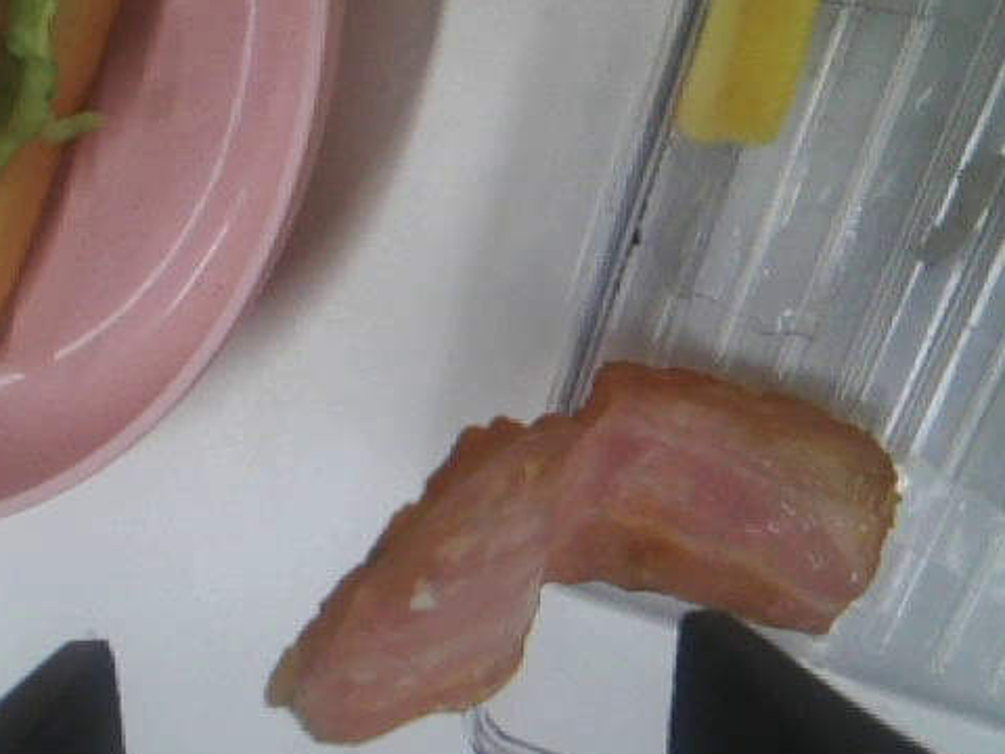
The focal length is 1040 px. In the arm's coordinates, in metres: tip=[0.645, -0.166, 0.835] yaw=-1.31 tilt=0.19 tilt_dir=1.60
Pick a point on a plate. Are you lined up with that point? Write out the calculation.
Plate: pixel (174, 204)
Where the gripper would land: (393, 655)
Offset right in the image ≈ -0.052 m
Offset up in the image ≈ 0.045 m
Image right, in the arm's axes = (cos(yaw), sin(yaw)) = (cos(-1.31), sin(-1.31)) = (0.258, -0.966)
Image up, in the arm's axes = (-sin(yaw), cos(yaw)) = (0.966, 0.258)
Move = offset right × image right + offset up × image up = -0.052 × (0.258, -0.966) + 0.045 × (0.966, 0.258) = (0.030, 0.062) m
Target = tip + move = (0.645, -0.166) + (0.030, 0.062) = (0.675, -0.104) m
Length of the move = √(0.030² + 0.062²) = 0.069 m
Lined up (within 0.02 m)? 0.069 ≥ 0.02, so no
